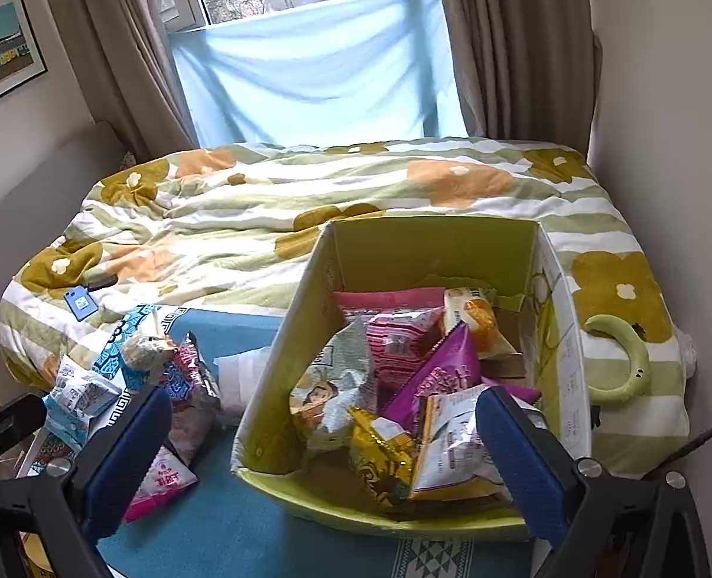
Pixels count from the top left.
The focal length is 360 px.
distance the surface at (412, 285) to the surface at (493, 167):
26 in
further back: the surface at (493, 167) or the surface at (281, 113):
the surface at (281, 113)
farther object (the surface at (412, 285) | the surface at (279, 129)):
the surface at (279, 129)
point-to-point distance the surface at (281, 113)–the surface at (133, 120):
28 in
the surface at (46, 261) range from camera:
34 in
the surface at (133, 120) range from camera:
52 in
